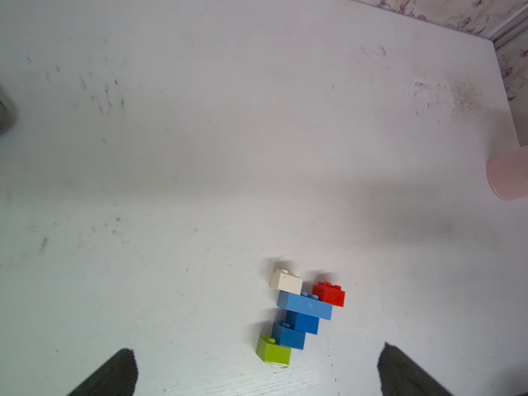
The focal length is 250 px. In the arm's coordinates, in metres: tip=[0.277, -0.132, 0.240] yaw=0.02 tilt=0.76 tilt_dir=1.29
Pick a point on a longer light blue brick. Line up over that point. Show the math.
Longer light blue brick: pixel (302, 303)
Spot straight below the gripper: (211, 309)
Error right in the picture: about 0.108 m
Error up in the picture: about 0.007 m
Picture right, in the arm's axes = (cos(yaw), sin(yaw)) = (cos(0.02), sin(0.02)) = (1.000, 0.020)
Picture up, in the arm's axes = (-sin(yaw), cos(yaw)) = (-0.020, 1.000)
Move = error right * picture right + error up * picture up = 0.108 * (1.000, 0.020) + 0.007 * (-0.020, 1.000) = (0.108, 0.009) m
Target = tip + move = (0.277, -0.132) + (0.108, 0.009) = (0.385, -0.123) m
Length of the move = sqrt(0.108^2 + 0.009^2) = 0.108 m
Already lined up (within 0.02 m)? 0.108 >= 0.02, so no
